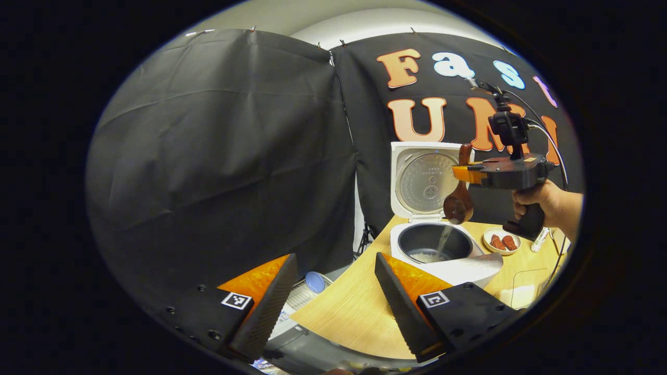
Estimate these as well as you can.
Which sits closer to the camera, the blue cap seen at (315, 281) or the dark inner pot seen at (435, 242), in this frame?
The dark inner pot.
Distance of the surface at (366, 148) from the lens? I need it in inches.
41.4 inches.
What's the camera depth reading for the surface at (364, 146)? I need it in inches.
41.4 inches.
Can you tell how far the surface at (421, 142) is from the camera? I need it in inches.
14.6 inches.
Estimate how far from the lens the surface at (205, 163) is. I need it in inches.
15.8 inches.
